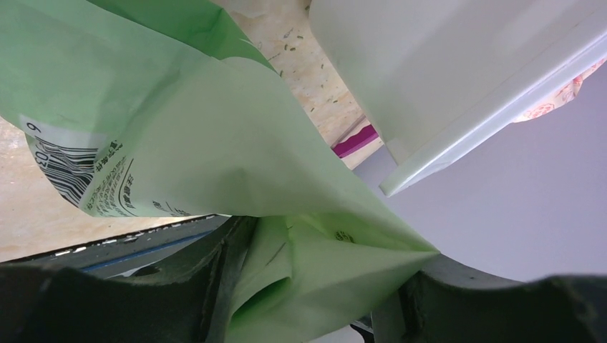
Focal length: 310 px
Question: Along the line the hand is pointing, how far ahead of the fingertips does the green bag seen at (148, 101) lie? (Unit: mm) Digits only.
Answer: 30

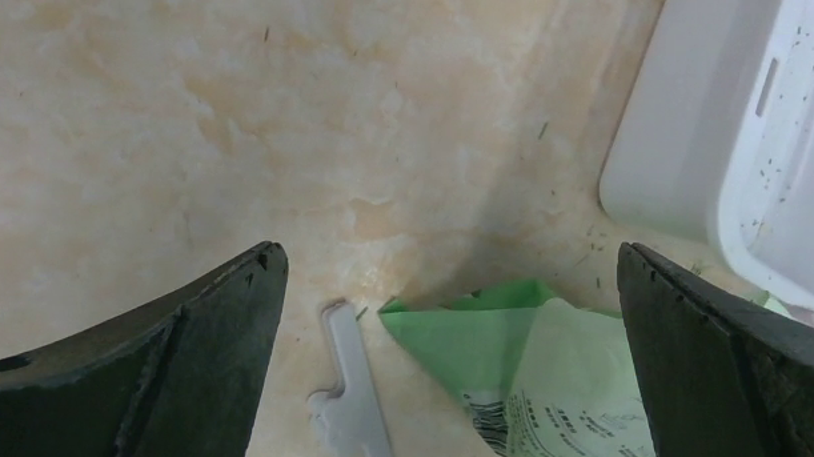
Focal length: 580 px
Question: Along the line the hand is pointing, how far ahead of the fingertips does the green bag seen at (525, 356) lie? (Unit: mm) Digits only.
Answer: 63

